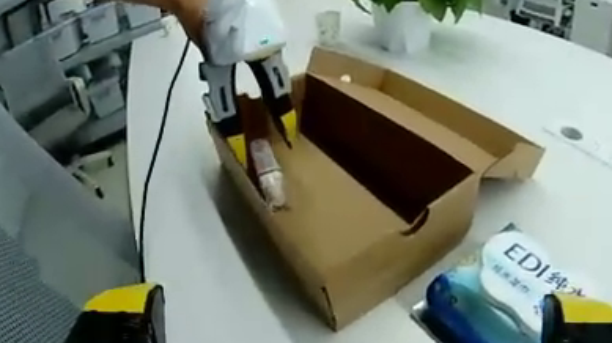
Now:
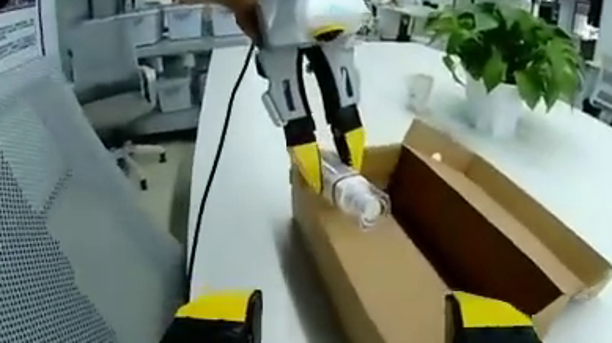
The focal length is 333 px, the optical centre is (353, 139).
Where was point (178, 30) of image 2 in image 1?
[97, 33]
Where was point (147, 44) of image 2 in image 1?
[70, 55]
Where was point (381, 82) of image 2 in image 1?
[294, 29]
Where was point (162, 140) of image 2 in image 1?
[107, 145]
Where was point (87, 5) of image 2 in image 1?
[5, 36]
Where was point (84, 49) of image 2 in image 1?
[11, 79]
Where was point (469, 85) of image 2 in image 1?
[375, 12]
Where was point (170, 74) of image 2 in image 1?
[99, 78]
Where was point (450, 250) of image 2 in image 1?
[368, 158]
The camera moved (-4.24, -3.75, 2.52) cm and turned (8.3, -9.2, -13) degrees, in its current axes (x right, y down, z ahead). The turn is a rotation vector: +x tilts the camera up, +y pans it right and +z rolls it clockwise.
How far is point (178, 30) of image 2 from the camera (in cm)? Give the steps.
Match in image 1: (97, 33)
Lens distortion: too large to triangulate
Estimated depth ~ 206.9 cm
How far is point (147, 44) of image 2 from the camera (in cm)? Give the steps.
Match in image 1: (70, 55)
Lens distortion: too large to triangulate
Estimated depth ~ 192.6 cm
